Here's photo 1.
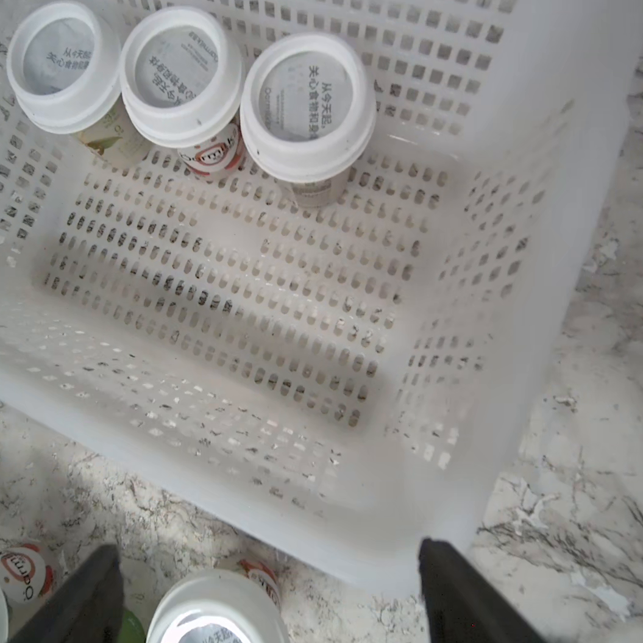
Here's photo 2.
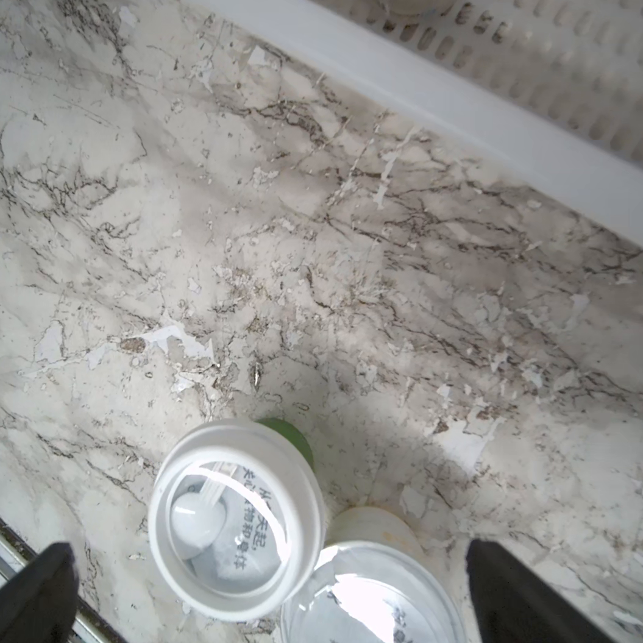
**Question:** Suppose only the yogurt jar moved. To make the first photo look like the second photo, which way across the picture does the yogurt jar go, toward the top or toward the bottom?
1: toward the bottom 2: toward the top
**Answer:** 1: toward the bottom

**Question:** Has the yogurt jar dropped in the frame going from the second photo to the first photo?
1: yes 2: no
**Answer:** 2: no

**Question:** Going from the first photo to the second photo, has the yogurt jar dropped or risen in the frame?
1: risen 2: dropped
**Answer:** 2: dropped

